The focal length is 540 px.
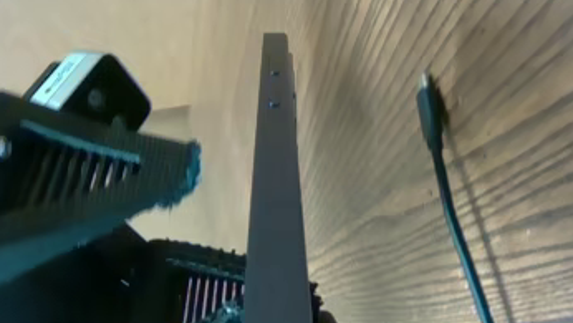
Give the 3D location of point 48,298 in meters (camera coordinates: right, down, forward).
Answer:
(-0.087, 0.050, 0.199)

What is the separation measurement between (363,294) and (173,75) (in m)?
0.617

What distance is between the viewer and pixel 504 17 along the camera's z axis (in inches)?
7.06

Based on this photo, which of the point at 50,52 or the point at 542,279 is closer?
the point at 542,279

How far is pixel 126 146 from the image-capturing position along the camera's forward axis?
0.166 m

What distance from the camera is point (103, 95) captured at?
0.242 metres

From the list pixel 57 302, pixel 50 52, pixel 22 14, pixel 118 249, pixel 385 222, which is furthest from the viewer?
pixel 50 52

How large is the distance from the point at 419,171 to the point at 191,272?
0.375ft

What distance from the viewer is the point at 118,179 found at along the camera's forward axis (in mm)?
165

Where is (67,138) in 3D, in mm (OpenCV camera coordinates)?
(-70, -8, 172)

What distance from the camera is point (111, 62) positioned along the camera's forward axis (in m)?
0.246

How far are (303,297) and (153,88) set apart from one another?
0.865 m

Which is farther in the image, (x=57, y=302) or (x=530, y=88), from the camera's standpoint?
(x=57, y=302)

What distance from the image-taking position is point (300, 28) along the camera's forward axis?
365 mm

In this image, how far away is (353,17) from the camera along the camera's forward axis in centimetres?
28.4

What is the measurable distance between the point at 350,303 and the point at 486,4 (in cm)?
24.7

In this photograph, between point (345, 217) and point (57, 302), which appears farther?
point (345, 217)

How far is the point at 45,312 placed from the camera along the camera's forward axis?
0.642ft

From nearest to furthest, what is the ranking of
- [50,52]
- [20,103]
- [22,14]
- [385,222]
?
[20,103]
[385,222]
[22,14]
[50,52]

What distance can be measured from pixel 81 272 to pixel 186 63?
0.662 metres

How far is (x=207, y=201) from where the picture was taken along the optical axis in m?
0.976

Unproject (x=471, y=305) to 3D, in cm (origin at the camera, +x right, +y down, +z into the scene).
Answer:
(8.0, 6.2, 23.4)

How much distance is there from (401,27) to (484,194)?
8.4 centimetres
